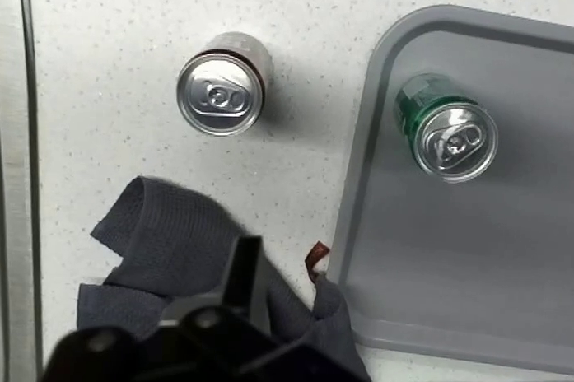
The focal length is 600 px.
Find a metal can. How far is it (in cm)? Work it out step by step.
Pixel: (225, 77)
Edge pixels: (183, 69), (265, 96)
Apparent size = √((265 − 183)² + (96 − 69)²) = 86 px
Actual size ≈ 5.4 cm
Depth = focal length × actual size / apparent size = 600 × 5.4 / 86 = 37.7 cm
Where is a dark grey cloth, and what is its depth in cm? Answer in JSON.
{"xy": [170, 231], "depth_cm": 49.4}
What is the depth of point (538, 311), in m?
0.553
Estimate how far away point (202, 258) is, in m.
0.505
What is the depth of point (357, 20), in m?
0.458
